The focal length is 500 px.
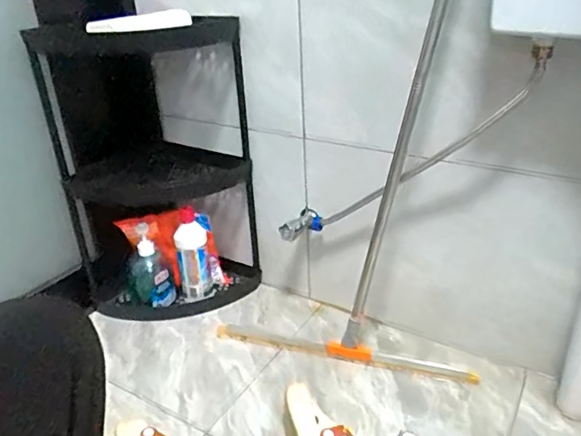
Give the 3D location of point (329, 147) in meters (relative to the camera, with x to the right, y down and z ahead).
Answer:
(0.070, -0.125, 0.891)

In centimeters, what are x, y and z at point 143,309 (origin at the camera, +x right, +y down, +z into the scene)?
(-30.0, 18.5, 104.3)

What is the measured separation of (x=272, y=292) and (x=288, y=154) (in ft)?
1.07

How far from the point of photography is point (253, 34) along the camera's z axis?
88.5cm

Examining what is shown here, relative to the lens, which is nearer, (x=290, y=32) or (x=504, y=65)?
(x=504, y=65)

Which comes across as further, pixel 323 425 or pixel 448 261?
pixel 448 261

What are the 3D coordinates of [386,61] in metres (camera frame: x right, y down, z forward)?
(0.150, -0.245, 0.775)

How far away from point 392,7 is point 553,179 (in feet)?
1.12

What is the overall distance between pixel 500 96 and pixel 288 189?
43.9 cm

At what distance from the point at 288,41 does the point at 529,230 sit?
1.661ft

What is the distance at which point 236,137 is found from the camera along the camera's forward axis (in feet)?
3.28

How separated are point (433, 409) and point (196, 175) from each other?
25.12 inches

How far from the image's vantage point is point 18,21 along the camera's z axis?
829 mm

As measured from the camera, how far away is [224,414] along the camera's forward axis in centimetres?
80.2

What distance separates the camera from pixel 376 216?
0.87m

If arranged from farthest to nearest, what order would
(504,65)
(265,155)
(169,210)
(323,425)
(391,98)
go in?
1. (169,210)
2. (265,155)
3. (391,98)
4. (323,425)
5. (504,65)

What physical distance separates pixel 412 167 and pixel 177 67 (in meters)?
0.50

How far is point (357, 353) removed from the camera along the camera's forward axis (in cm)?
89.7

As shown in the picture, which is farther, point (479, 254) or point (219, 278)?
point (219, 278)

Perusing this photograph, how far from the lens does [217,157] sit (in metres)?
1.04

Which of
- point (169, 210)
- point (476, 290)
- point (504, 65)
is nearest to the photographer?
point (504, 65)

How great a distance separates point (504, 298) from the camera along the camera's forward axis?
854mm

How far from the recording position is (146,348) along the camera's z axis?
0.98 m
